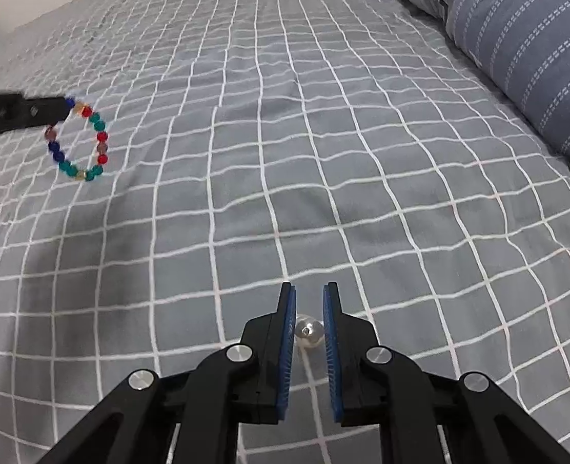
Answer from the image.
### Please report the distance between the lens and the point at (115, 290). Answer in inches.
8.4

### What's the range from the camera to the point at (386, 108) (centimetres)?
31.1

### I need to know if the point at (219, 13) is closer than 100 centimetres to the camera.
yep

